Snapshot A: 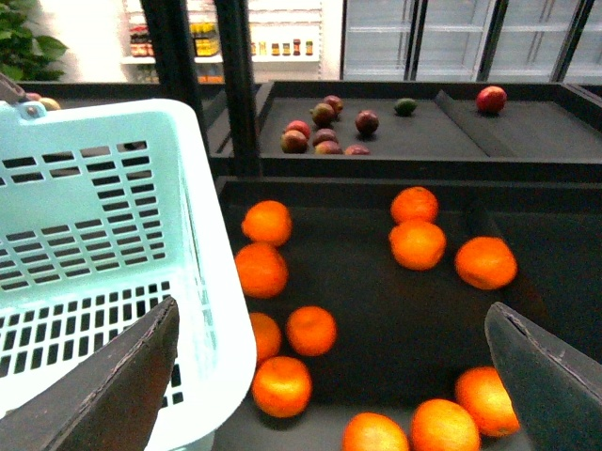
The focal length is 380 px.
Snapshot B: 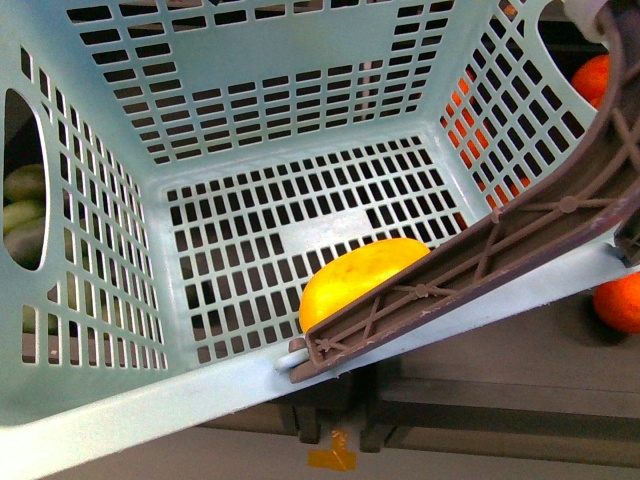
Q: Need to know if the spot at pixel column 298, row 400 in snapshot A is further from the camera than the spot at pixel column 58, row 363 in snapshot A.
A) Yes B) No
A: A
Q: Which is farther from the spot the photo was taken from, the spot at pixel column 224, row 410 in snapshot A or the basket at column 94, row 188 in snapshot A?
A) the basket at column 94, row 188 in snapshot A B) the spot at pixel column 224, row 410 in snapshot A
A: A
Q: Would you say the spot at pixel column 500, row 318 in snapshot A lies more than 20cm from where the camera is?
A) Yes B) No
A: B
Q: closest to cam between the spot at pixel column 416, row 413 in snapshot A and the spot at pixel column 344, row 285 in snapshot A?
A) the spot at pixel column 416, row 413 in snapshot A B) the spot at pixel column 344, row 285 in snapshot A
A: A
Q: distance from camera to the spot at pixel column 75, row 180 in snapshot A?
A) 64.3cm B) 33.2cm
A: B
